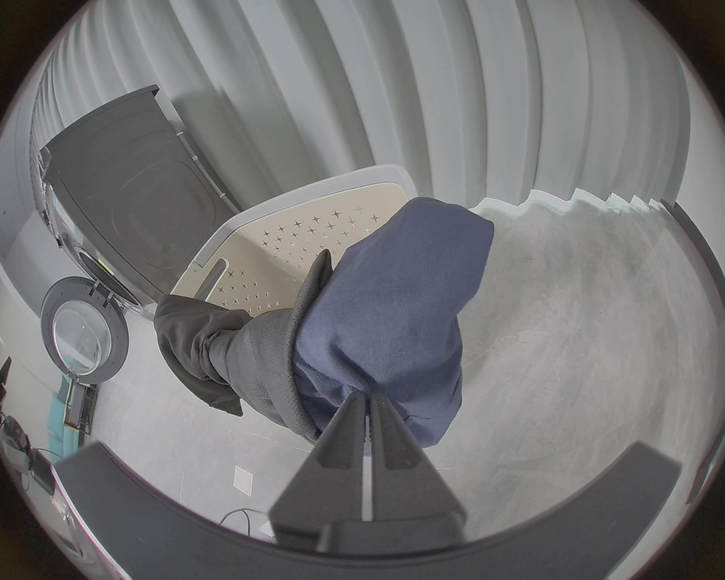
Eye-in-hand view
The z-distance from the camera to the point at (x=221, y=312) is 21.7 centimeters.
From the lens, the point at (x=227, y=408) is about 23.9 centimeters away.
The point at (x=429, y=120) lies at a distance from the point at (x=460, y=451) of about 83.2 centimeters.
